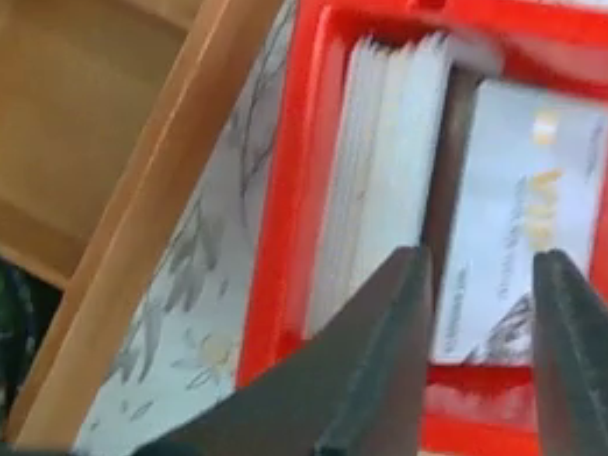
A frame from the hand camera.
excess range of the spot at pixel (x=259, y=94) relative to the spot at pixel (x=408, y=136)	7 centimetres.
range to the spot at pixel (x=271, y=205)	27 centimetres.
the spot at pixel (x=271, y=205) → the spot at pixel (x=408, y=136) length	4 centimetres.
the spot at pixel (x=520, y=59) distance to camera	28 centimetres.
point-to-point distance the spot at pixel (x=68, y=140)–the spot at pixel (x=348, y=382)	29 centimetres.
camera-to-spot at pixel (x=68, y=140) distance	36 centimetres.
the spot at pixel (x=115, y=412) z distance from camera	37 centimetres.
estimated depth of the spot at pixel (x=348, y=382)	9 centimetres.
